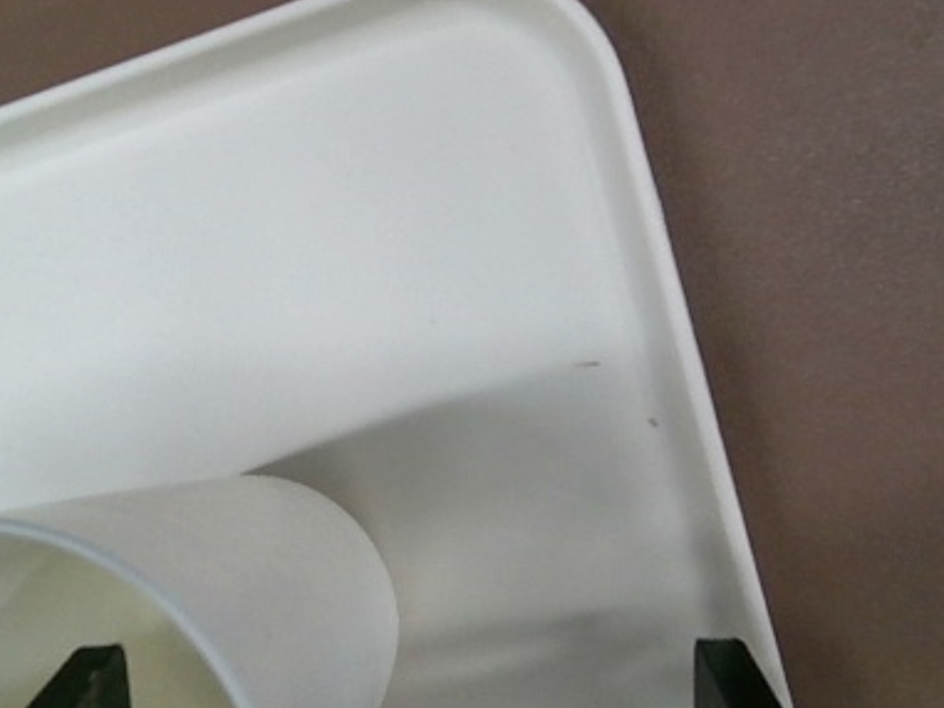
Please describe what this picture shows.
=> The picture shows a pale cup-like container on a white tray with a raised rim, which rests on a brown surface, with the dark tips of a gripper visible at the bottom edge.
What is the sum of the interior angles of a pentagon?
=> 540 degrees.
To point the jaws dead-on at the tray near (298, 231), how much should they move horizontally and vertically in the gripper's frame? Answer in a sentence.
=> Aiming the tool tip at the tray near (298, 231) without moving forward requires 1.0 inches left and 2.8 inches up.
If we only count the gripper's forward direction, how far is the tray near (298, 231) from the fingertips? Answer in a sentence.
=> To be level with the tray near (298, 231), the gripper must still advance 1.5 inches.
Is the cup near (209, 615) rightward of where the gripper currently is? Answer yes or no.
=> No
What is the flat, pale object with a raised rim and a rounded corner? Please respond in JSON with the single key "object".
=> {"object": "tray"}
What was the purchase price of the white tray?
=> The photo cannot tell.
